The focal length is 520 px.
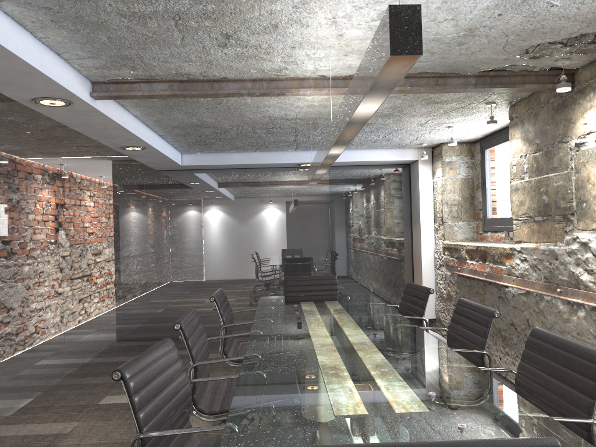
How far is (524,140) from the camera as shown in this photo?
370cm

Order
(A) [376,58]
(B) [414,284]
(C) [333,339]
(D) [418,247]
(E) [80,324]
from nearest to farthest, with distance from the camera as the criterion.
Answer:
(A) [376,58]
(C) [333,339]
(B) [414,284]
(E) [80,324]
(D) [418,247]

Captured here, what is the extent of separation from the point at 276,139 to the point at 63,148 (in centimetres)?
198

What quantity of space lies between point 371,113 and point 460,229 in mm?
4195

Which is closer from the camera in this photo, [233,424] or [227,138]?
[233,424]

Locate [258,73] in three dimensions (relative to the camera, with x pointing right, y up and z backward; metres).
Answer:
(-0.22, 0.86, -2.94)

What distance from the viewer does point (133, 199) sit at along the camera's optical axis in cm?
618

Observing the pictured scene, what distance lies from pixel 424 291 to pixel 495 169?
2.23 meters

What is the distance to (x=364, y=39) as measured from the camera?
8.11 ft

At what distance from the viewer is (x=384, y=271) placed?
626 cm

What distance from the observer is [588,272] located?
297 centimetres

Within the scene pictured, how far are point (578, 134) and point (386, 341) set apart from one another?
5.74 ft

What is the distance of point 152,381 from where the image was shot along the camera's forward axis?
5.76 feet

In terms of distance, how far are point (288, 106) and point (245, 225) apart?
268cm

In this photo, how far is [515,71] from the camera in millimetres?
3082

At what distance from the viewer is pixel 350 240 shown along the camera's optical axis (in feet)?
20.5

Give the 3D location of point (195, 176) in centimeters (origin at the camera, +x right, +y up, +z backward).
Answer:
(-124, 57, -621)

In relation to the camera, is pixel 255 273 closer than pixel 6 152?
No

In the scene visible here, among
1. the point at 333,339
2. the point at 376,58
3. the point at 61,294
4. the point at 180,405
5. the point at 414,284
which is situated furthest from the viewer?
the point at 61,294

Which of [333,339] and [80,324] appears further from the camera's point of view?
[80,324]

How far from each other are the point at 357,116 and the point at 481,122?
3.18 meters

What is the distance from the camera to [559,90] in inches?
115

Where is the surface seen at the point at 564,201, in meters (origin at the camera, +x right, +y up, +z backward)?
(1.65, 0.14, -3.21)
